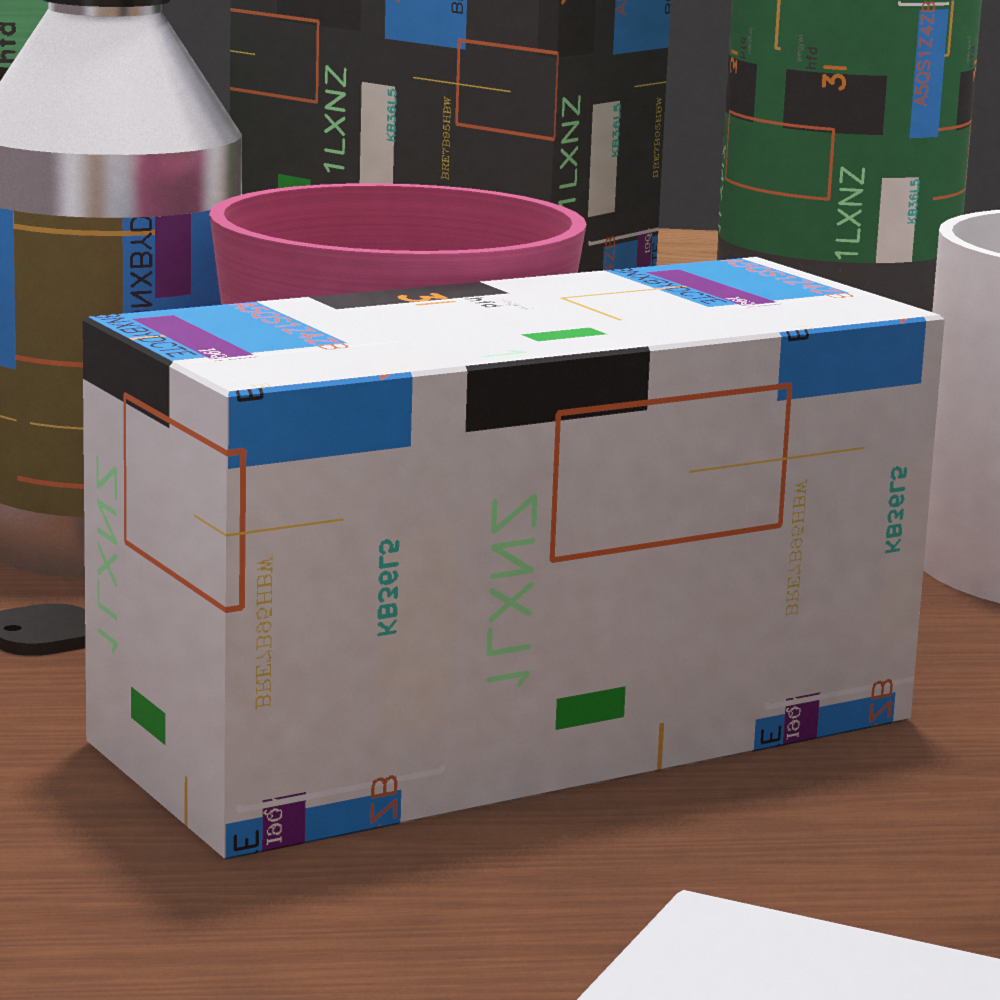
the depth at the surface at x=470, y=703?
49.9 centimeters.

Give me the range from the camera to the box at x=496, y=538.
49.3 centimeters.

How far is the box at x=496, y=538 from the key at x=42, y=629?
13.9 centimeters.

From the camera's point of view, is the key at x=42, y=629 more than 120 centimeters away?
No.

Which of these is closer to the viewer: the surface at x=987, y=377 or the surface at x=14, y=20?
The surface at x=987, y=377.

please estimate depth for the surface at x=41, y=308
61.4 centimeters.

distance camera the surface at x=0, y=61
84.6 centimeters.

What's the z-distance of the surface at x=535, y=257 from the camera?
56.0 centimeters.

